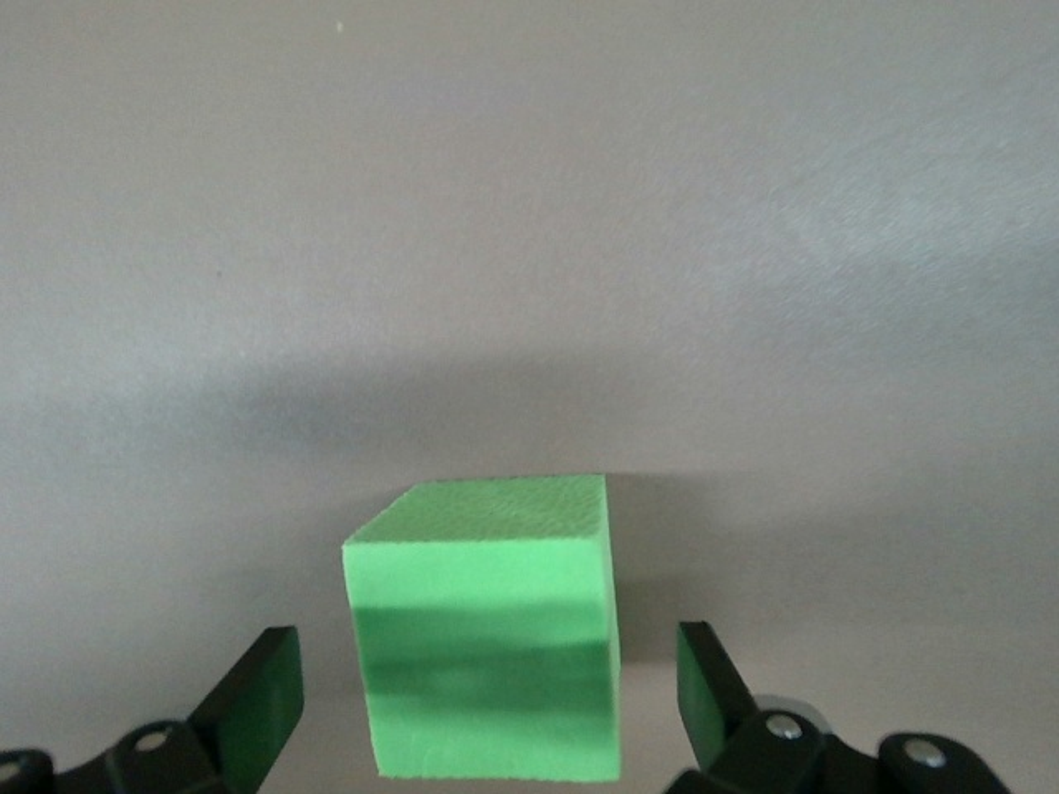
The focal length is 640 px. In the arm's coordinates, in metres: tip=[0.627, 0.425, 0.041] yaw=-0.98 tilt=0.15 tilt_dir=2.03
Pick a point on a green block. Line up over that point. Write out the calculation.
Green block: at (487, 626)
Going straight down, the gripper lands at: (491, 632)
Offset right in the image: about 0.004 m
Offset up in the image: about 0.014 m
Image right, in the arm's axes = (cos(yaw), sin(yaw)) = (cos(-0.98), sin(-0.98)) = (0.557, -0.830)
Image up, in the arm's axes = (-sin(yaw), cos(yaw)) = (0.830, 0.557)
Move = offset right * image right + offset up * image up = 0.004 * (0.557, -0.830) + 0.014 * (0.830, 0.557) = (0.014, 0.004) m
Target = tip + move = (0.627, 0.425) + (0.014, 0.004) = (0.641, 0.429) m
Length of the move = sqrt(0.014^2 + 0.004^2) = 0.015 m
Already lined up (within 0.02 m)? 0.015 < 0.02, so yes
